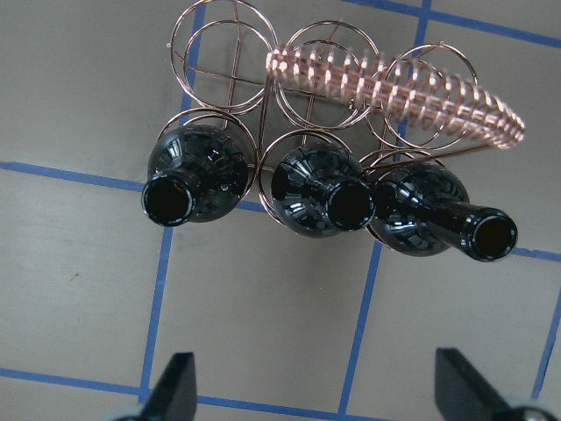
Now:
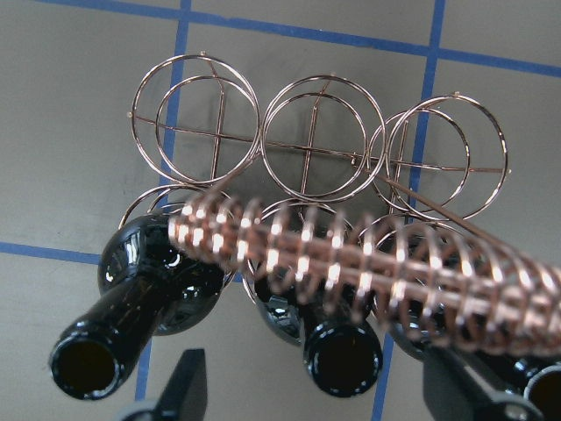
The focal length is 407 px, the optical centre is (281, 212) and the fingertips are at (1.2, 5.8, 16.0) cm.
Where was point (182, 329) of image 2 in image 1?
[209, 219]
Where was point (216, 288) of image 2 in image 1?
[240, 190]
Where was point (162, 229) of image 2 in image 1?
[198, 135]
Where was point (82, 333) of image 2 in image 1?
[162, 176]
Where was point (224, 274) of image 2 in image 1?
[246, 178]
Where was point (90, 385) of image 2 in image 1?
[169, 216]
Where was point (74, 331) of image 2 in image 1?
[155, 176]
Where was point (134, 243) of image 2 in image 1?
[176, 146]
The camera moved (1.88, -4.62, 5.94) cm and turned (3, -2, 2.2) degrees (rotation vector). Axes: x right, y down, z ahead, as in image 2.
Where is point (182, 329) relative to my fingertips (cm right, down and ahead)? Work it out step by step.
Match in image 1: (209, 219)
Lens distortion: small
Without the rotation = (209, 219) rotated by (-3, 2, -2.2) degrees = (224, 243)
Disparity in y = 243 - 329 = -86 px
Pixels from centre = 243 - 212 = 31 px
Depth = (focal length · move down - pixels from centre · move ahead) / disparity = (407 · (-4.62) - 31 · 5.94) / (-86) = (-1880.34 - 184.14) / (-86) = -2064.48 / (-86) = 24.0 cm
Right of the camera = (x - centre x) · depth / focal length = (182 - 281) · 24.0 / 407 = -5.8 cm
Down from the camera = (y - centre y) · depth / focal length = (329 - 212) · 24.0 / 407 = 6.9 cm
From the fingertips = (right, down, depth) - fingertips = (-5.8, 6.9, 24.0) - (1.2, 5.8, 16.0) = (-7.0, 1.1, 8.0) cm
Between the fingers? no
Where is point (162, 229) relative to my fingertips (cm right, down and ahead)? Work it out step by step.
Match in image 1: (198, 135)
Lens distortion: small
Without the rotation = (198, 135) rotated by (-3, 2, -2.2) degrees = (211, 160)
Disparity in y = 160 - 229 = -69 px
Pixels from centre = 160 - 212 = -52 px
Depth = (focal length · move down - pixels from centre · move ahead) / disparity = (407 · (-4.62) - (-52) · 5.94) / (-69) = (-1880.34 - (-308.88)) / (-69) = -1571.46 / (-69) = 22.8 cm
Right of the camera = (x - centre x) · depth / focal length = (162 - 281) · 22.8 / 407 = -6.7 cm
Down from the camera = (y - centre y) · depth / focal length = (229 - 212) · 22.8 / 407 = 1.0 cm
From the fingertips = (right, down, depth) - fingertips = (-6.7, 1.0, 22.8) - (1.2, 5.8, 16.0) = (-7.9, -4.8, 6.8) cm
Between the fingers? no
